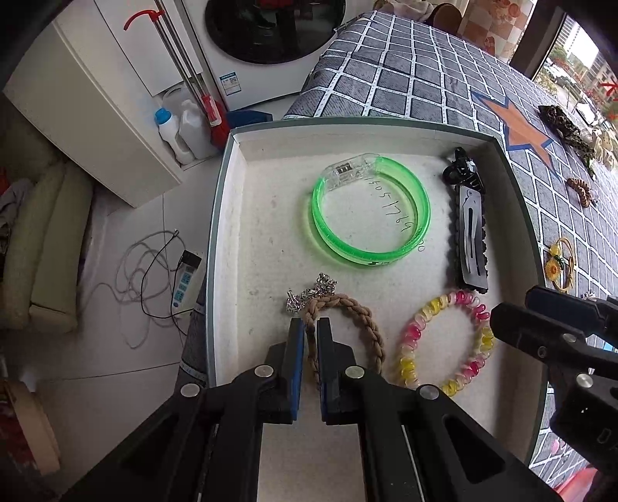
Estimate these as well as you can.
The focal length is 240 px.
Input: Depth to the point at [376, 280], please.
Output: about 0.142 m
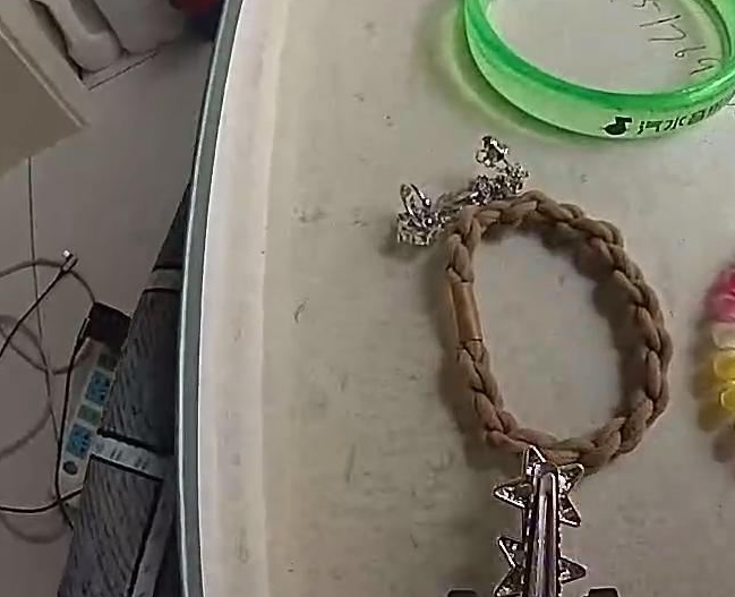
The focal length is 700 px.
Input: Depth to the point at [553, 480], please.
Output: about 0.126 m
